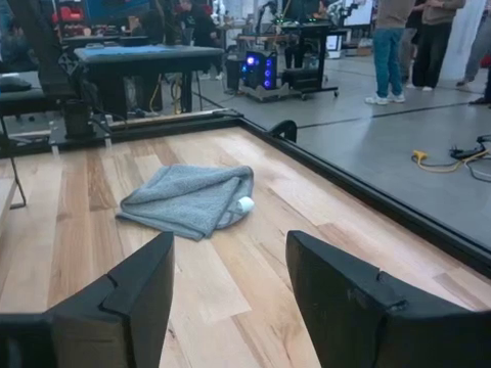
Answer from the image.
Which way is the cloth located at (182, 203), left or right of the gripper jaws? Left.
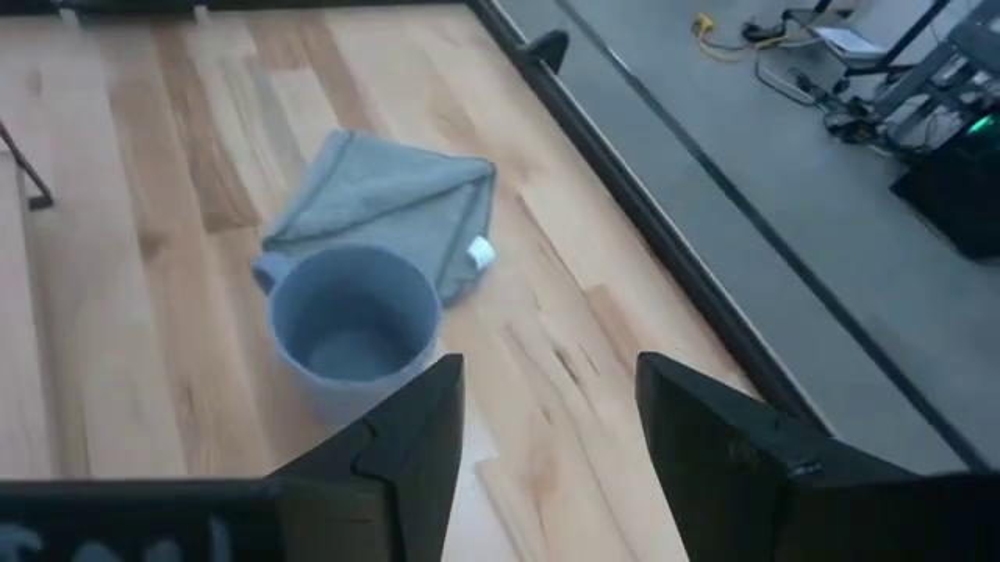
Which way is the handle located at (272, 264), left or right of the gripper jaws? Left.
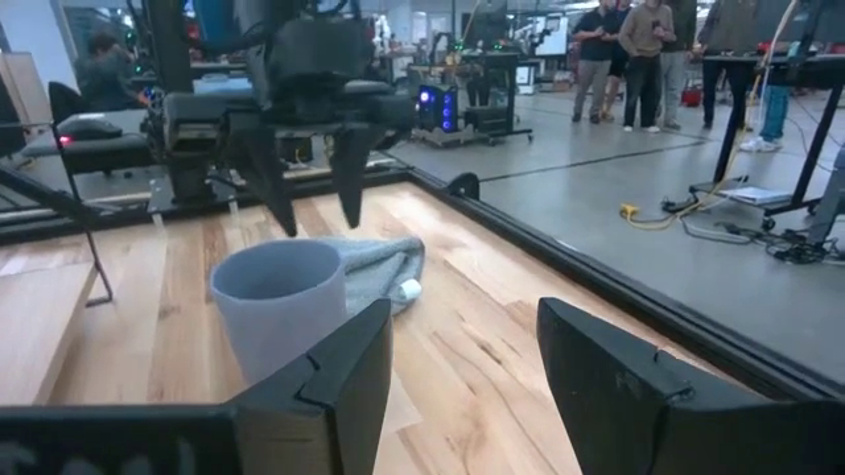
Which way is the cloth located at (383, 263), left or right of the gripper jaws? Left.
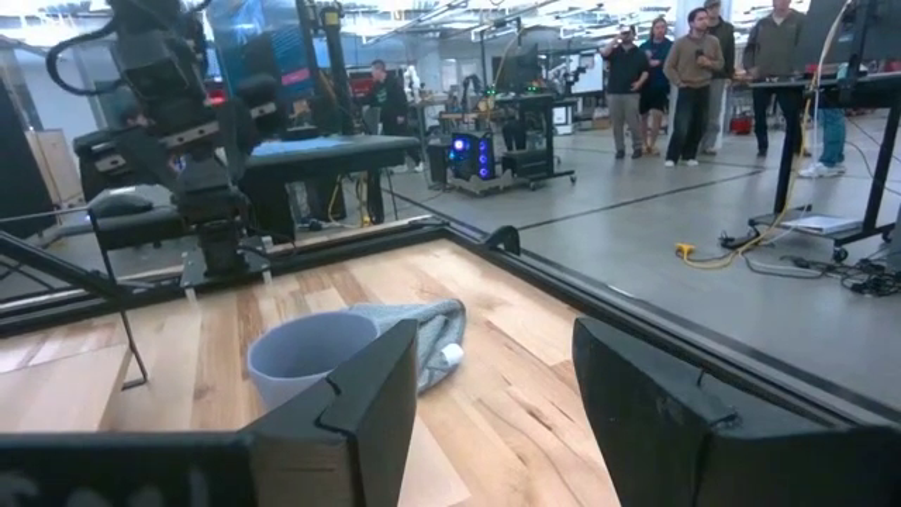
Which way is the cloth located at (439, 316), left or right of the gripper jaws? Left.
